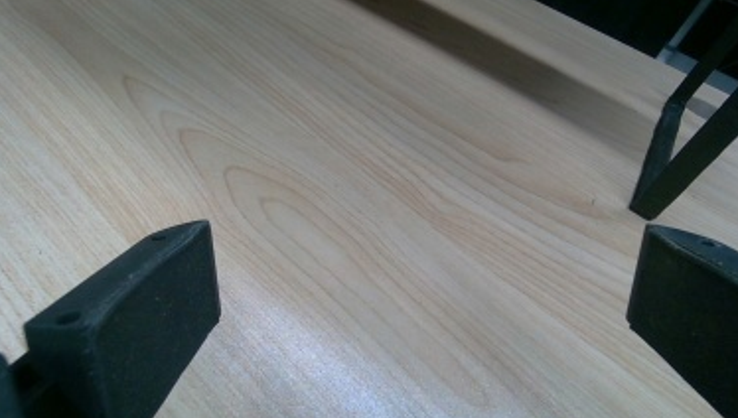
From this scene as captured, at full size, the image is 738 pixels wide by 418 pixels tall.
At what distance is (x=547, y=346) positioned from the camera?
184 mm

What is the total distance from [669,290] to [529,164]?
21.7cm

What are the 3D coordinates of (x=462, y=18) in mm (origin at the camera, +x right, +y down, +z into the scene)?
(105, -214, 474)

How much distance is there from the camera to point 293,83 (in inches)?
11.38

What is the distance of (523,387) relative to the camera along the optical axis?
16.7 centimetres

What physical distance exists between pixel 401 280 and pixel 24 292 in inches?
5.46

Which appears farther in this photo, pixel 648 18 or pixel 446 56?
pixel 648 18

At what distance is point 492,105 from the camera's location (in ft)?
1.113

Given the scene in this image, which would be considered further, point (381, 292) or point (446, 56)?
point (446, 56)

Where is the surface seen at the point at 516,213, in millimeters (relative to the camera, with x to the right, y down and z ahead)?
(85, 3, 245)

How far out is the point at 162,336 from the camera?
0.238 feet

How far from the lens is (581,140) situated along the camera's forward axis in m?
0.331

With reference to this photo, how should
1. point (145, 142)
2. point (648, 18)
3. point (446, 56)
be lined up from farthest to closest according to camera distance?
point (648, 18) > point (446, 56) > point (145, 142)

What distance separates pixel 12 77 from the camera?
0.227m

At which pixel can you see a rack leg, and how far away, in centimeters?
(697,137), 22.7 centimeters

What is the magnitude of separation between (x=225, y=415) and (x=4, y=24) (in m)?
0.273

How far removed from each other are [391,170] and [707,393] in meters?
0.187

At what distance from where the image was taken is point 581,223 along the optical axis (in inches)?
9.99
